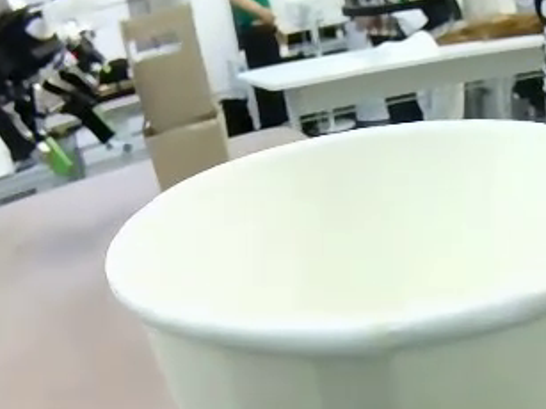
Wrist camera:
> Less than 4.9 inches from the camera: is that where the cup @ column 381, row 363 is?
yep
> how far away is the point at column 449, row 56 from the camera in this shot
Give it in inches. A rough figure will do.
about 72 inches
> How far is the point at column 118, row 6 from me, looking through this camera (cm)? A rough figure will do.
about 633 centimetres
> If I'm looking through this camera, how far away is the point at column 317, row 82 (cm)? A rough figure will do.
about 178 centimetres
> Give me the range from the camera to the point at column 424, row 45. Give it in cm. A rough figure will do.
about 191 centimetres
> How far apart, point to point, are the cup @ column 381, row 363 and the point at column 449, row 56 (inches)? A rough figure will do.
about 74 inches
